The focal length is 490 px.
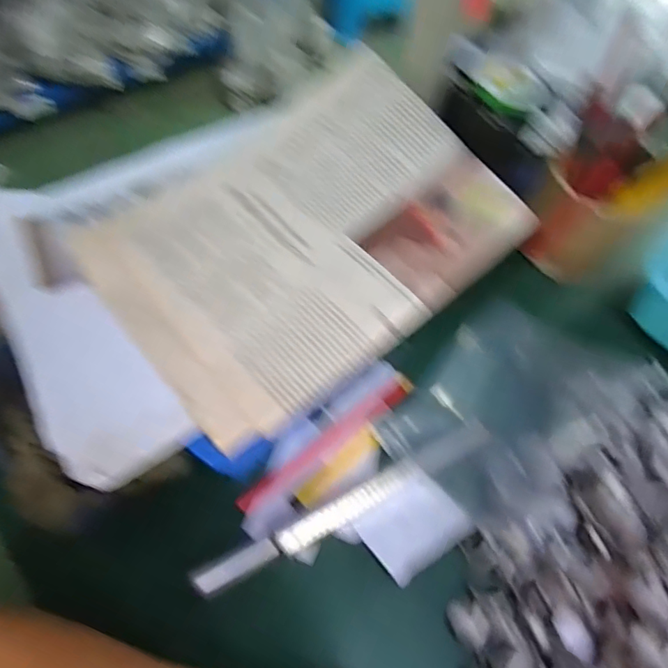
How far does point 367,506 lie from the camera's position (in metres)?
0.35

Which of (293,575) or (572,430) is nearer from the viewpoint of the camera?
(293,575)

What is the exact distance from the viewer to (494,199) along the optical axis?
376mm

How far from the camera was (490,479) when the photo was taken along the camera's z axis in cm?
36.9

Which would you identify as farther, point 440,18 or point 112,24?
point 112,24

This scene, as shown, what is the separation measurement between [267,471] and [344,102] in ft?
0.97

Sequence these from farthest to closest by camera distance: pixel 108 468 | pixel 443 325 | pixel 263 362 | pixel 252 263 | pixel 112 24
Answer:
1. pixel 112 24
2. pixel 443 325
3. pixel 252 263
4. pixel 263 362
5. pixel 108 468

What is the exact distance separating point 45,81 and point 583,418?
1730 millimetres

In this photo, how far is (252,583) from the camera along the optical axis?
332mm

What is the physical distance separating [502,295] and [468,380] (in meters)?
0.10

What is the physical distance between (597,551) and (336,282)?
253 millimetres

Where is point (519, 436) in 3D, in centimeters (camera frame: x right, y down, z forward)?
(14.5, 8.0, 38.5)

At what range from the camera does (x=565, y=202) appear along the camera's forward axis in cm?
45.3

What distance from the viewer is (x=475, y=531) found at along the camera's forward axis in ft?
1.15

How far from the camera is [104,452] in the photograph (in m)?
0.28

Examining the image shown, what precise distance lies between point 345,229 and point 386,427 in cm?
15.9

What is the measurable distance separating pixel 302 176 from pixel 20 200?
0.21 m

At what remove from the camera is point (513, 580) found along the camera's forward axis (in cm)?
33.3

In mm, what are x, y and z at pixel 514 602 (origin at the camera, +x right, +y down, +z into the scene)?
(121, 180, 330)

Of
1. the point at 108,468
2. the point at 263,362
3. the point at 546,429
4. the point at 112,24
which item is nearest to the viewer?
the point at 108,468

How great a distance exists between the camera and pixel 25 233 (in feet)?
1.15

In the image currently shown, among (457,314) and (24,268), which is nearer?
(24,268)

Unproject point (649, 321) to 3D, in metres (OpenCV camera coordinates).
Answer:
(0.287, -0.012, 0.449)
